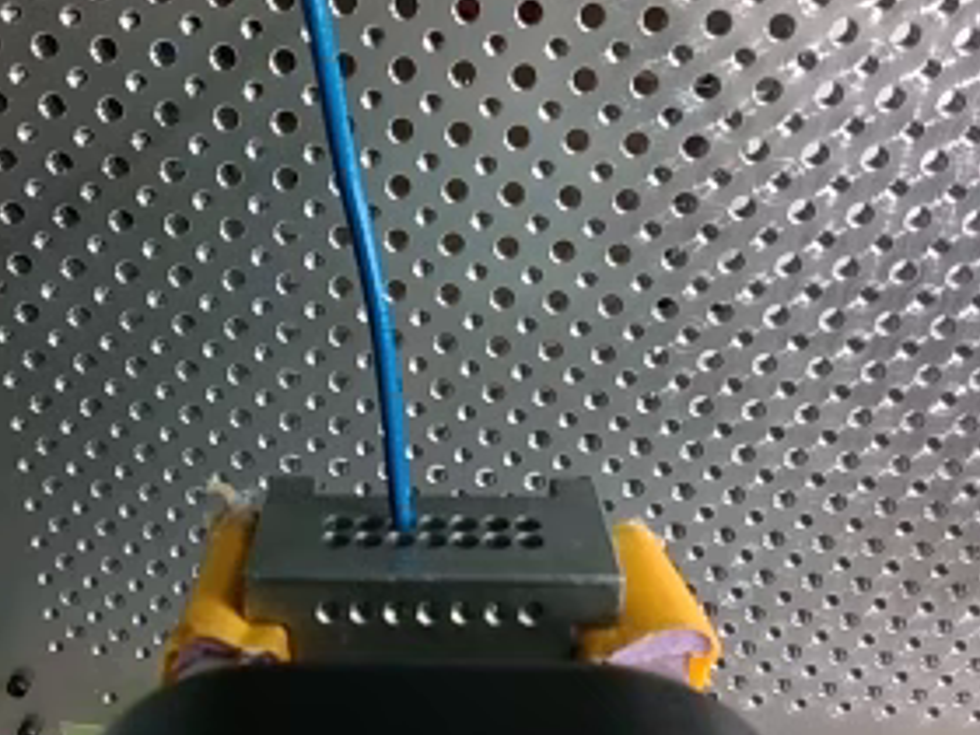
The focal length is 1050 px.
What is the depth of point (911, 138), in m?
0.353
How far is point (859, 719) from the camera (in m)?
0.481
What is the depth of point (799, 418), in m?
0.409
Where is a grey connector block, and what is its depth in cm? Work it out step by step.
Position in the image: (428, 551)
Opposite edges: (243, 568), (617, 568)
Size in the image = 617 - 243 = 374 px
True size ≈ 4.5 cm
Distance = focal length · true size / size in the image = 1050 · 4.5 / 374 = 12.6 cm
